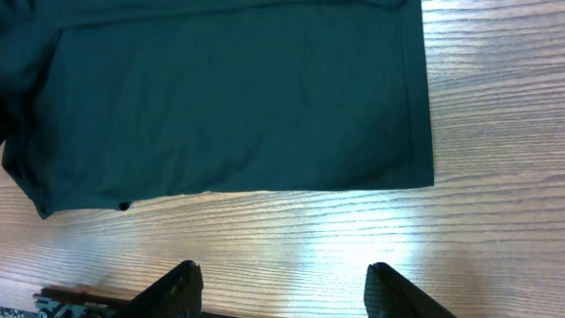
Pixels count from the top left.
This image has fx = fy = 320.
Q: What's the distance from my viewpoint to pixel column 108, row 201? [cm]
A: 44.2 cm
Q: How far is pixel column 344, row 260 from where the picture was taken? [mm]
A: 362 mm
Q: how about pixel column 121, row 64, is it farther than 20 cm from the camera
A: Yes
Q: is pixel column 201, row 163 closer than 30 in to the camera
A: Yes
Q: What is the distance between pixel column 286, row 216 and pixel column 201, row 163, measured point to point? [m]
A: 0.120 m
